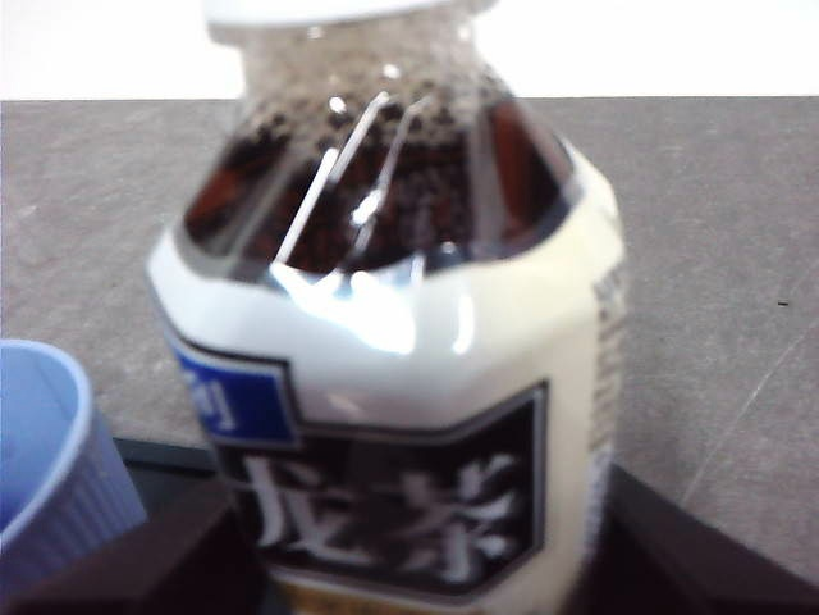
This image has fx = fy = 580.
- Measure how far the bottle at column 397, row 332 is from the gripper's fingertips. Report lengths in millimetres. Roughly is fine.
- Approximately 69 mm
